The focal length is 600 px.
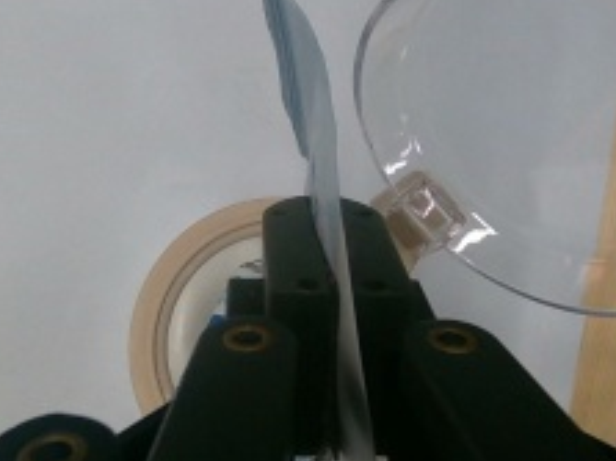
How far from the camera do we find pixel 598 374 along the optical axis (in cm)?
27.8

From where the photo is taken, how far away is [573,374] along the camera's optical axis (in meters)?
0.27

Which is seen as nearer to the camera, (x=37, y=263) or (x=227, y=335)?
(x=227, y=335)

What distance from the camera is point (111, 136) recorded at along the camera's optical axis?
0.25 m

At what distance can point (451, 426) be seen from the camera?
0.06m

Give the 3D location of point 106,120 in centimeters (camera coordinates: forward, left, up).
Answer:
(25.0, 8.5, 4.6)

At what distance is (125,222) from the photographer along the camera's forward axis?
9.61 inches

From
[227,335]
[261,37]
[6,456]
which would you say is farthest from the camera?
[261,37]

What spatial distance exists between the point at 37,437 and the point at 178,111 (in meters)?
0.21

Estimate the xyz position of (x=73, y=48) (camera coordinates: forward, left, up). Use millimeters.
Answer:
(252, 100, 77)

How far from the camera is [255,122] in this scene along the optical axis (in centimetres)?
26.1

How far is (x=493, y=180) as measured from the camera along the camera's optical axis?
151mm

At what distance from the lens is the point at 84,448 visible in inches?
2.36

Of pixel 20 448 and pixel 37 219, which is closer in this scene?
pixel 20 448

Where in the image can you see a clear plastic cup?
(573,125)

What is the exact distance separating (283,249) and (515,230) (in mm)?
72

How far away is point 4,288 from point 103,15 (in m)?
0.12

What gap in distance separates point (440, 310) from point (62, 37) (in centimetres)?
20.0
